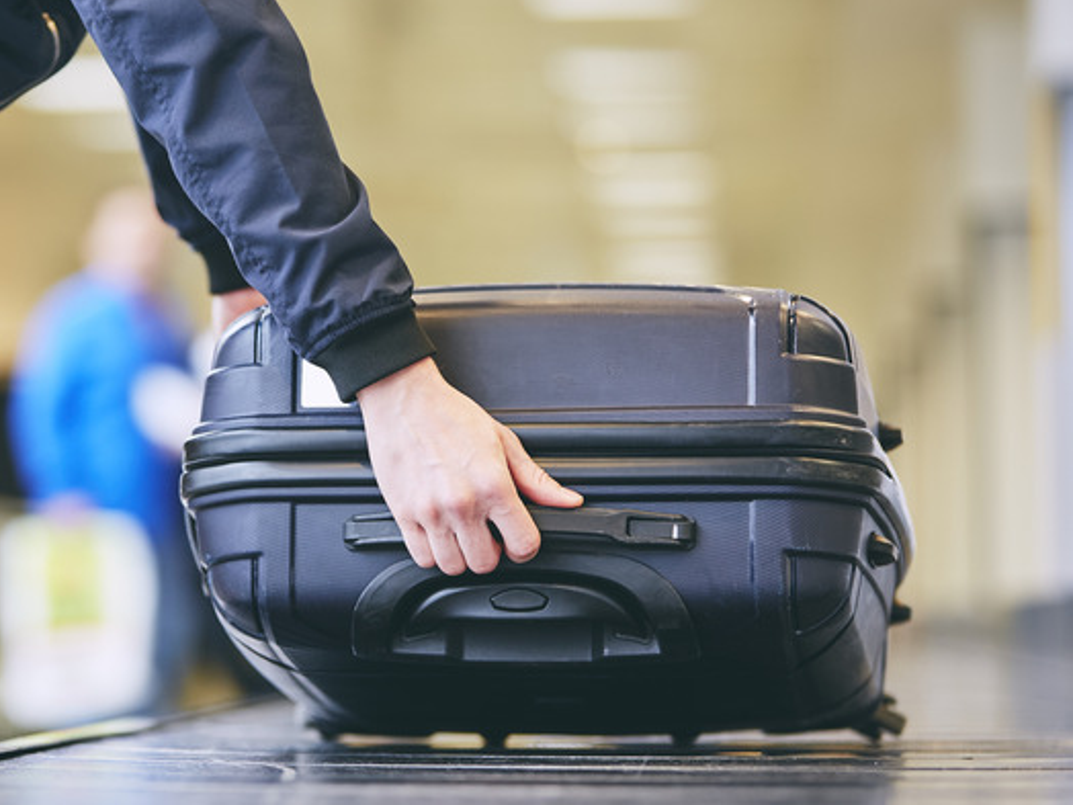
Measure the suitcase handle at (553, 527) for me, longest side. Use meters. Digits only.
0.21
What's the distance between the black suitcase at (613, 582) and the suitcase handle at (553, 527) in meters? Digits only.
0.05
